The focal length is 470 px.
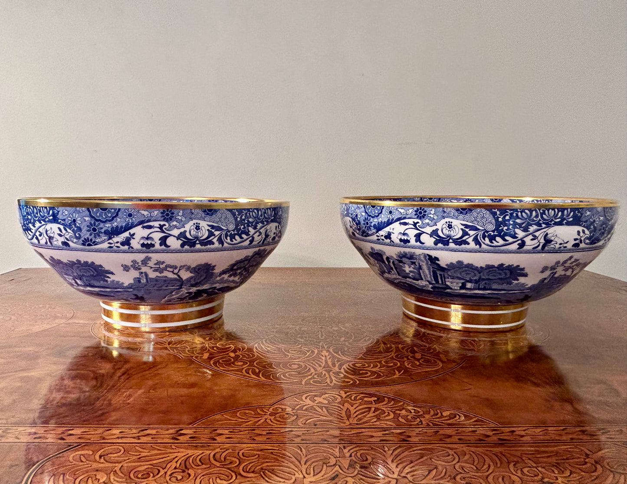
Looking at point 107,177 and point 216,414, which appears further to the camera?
point 107,177

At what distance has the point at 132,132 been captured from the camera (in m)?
1.53

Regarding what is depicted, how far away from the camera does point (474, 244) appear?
52 centimetres

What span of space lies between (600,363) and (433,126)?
1.15 m

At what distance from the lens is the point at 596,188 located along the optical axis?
5.36ft

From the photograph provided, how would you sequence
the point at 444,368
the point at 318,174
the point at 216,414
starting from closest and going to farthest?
1. the point at 216,414
2. the point at 444,368
3. the point at 318,174

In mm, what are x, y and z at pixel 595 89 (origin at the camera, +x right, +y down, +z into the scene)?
(947, -511, 1585)

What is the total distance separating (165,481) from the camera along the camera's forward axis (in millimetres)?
304

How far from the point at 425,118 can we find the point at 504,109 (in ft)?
0.87

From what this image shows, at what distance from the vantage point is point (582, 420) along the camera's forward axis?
0.39m

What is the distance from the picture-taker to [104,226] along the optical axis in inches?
19.7

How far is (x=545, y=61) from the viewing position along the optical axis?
1.54 meters

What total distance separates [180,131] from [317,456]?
136 cm

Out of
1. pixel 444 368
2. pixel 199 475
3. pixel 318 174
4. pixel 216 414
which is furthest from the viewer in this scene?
pixel 318 174

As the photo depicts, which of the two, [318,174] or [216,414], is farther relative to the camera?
[318,174]

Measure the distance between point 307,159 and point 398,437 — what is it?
1255mm

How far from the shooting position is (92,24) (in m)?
1.48

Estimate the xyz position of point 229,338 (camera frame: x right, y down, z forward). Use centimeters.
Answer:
(-11, 12, 60)

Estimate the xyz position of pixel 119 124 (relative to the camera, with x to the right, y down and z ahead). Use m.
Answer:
(-0.63, -0.38, 1.53)

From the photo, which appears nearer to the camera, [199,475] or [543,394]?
[199,475]

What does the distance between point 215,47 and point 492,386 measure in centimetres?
134

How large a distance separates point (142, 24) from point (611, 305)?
1462 millimetres

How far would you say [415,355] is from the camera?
54 cm
